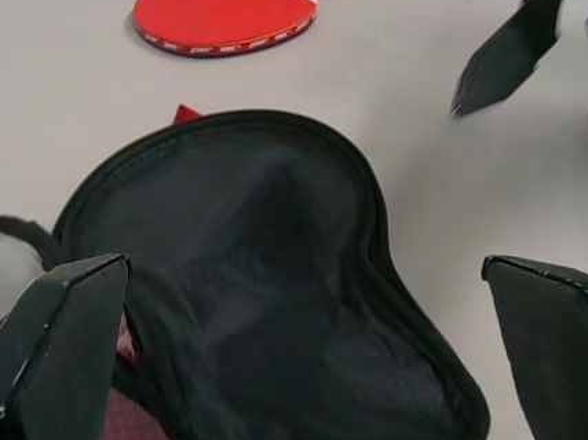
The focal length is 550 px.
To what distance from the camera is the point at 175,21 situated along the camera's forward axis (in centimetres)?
45.9

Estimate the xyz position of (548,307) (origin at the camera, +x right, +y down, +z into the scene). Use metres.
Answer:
(0.039, 0.014, 0.085)

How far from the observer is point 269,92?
39.9 cm

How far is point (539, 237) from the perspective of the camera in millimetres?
305

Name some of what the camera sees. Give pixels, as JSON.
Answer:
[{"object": "case", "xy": [280, 293]}]

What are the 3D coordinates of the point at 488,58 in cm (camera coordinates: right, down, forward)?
(8.7, -7.3, 24.8)

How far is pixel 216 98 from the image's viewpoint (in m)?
0.39

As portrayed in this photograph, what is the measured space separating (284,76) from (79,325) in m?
0.36

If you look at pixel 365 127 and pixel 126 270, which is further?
pixel 365 127

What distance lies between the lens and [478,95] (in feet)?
0.82

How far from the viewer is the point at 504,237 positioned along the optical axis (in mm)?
303

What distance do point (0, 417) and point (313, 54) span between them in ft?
1.38

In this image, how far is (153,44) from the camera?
0.45 m

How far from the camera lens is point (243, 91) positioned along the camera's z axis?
401 mm

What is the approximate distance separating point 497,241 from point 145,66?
0.967 feet

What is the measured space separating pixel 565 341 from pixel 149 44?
0.44 m

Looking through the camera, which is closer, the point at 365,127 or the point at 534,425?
the point at 534,425
